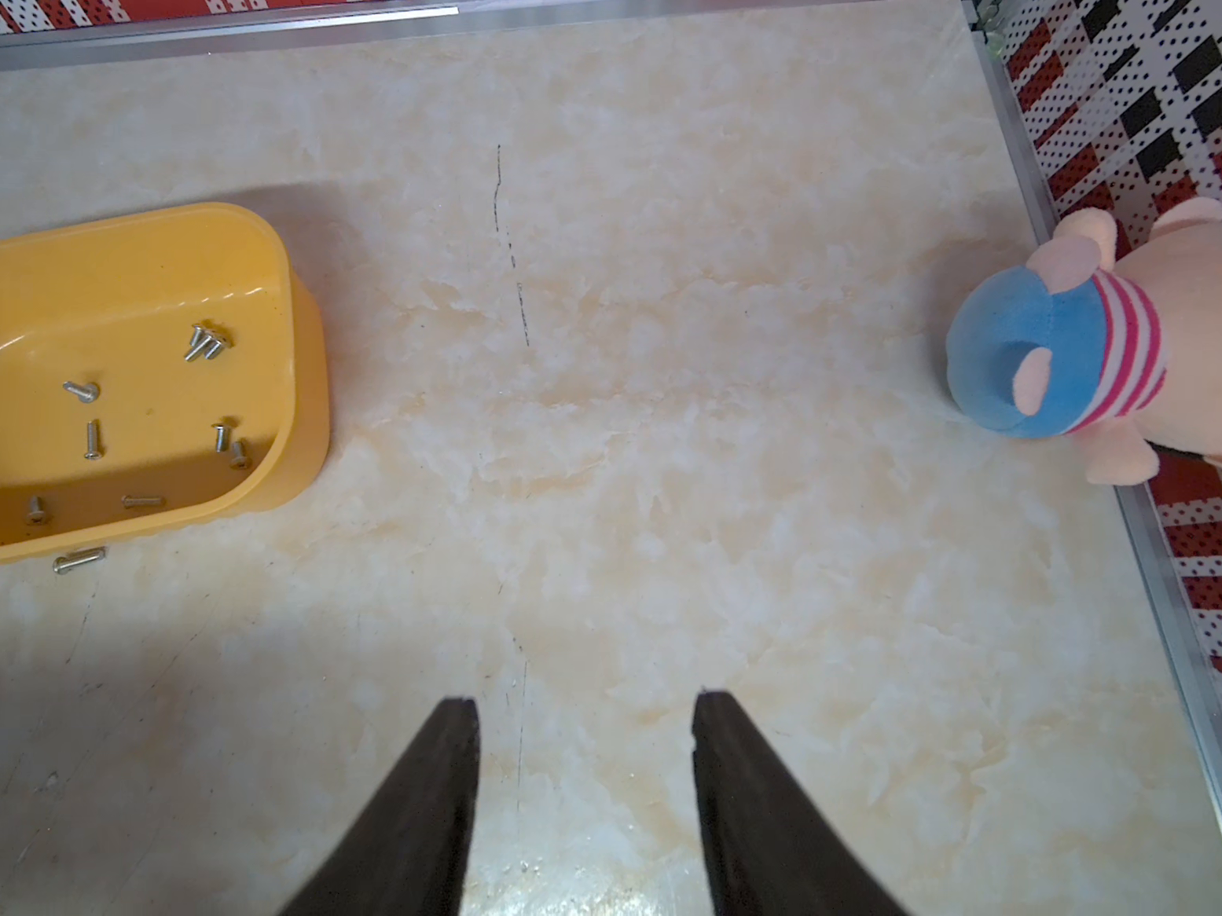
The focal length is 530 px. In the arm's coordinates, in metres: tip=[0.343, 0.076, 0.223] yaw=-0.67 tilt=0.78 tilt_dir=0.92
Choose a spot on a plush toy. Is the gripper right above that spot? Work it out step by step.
Plush toy: at (1141, 340)
Going straight down, the gripper lands at: (586, 663)
Gap right in the image ≈ 0.273 m
Gap up in the image ≈ 0.143 m
Image right, in the arm's axes = (cos(yaw), sin(yaw)) = (cos(-0.67), sin(-0.67)) = (0.784, -0.621)
Image up, in the arm's axes = (-sin(yaw), cos(yaw)) = (0.621, 0.784)
Move = gap right × image right + gap up × image up = 0.273 × (0.784, -0.621) + 0.143 × (0.621, 0.784) = (0.303, -0.057) m
Goal = tip + move = (0.343, 0.076) + (0.303, -0.057) = (0.646, 0.019) m
Length of the move = √(0.303² + (-0.057)²) = 0.308 m
Lined up (within 0.02 m)? 0.308 ≥ 0.02, so no
